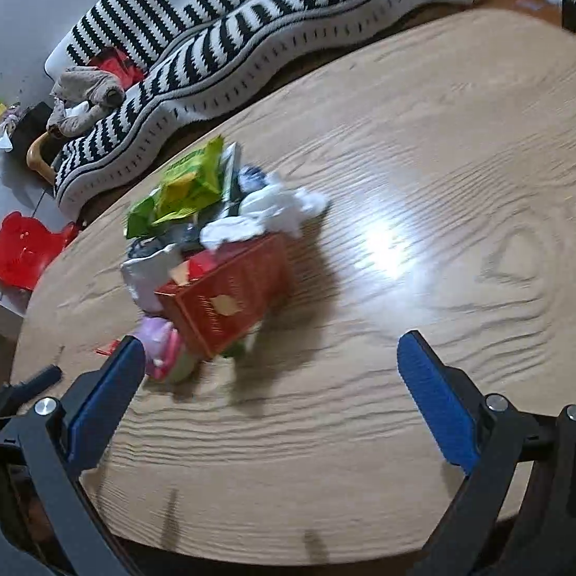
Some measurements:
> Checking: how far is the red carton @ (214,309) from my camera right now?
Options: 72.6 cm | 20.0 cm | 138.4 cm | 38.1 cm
20.0 cm
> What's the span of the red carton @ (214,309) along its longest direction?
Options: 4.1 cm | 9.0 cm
9.0 cm
